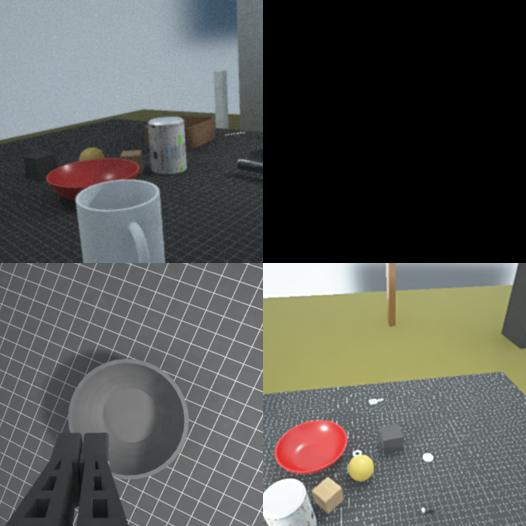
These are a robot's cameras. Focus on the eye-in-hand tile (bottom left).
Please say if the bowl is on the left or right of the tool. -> right
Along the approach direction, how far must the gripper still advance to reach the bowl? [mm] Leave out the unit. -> 118
